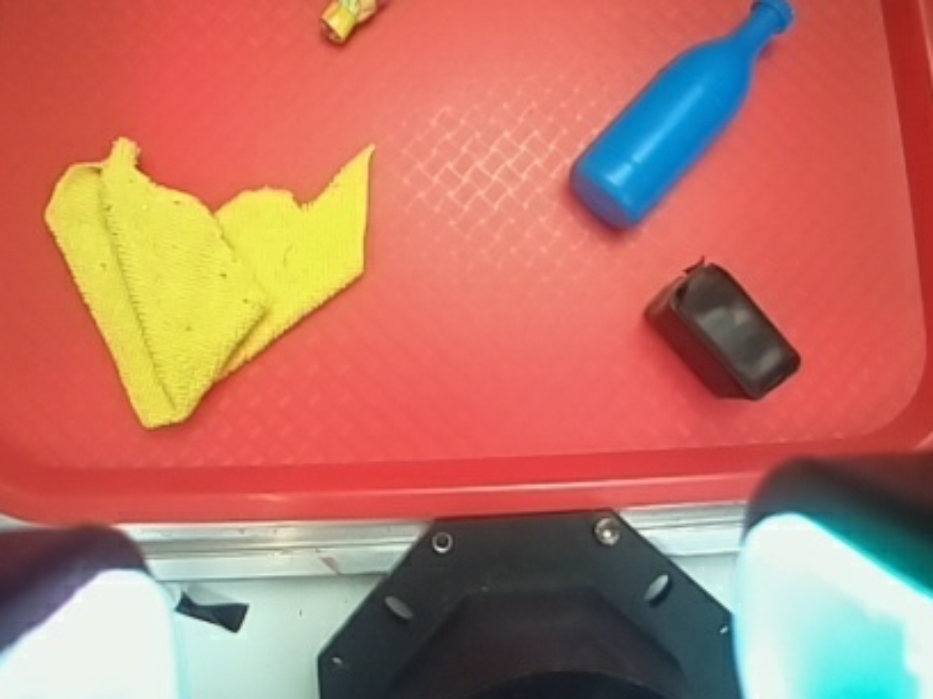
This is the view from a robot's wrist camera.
Q1. The folded yellow cloth at (209, 268) is how far from the blue bottle at (675, 119)? Reply in plain English.
A1. The 3D distance between the blue bottle and the folded yellow cloth comes to 182 mm.

Q2. Width of the small black box please. Reply in plain English.
A2. From the image, the width of the small black box is estimated at 49 mm.

Q3. What depth does the camera see the small black box at? Reply in plain English.
A3. The image puts the small black box at a depth of 259 mm.

Q4. The red tray — depth? Reply in plain English.
A4. The range from the camera to the red tray is 278 mm.

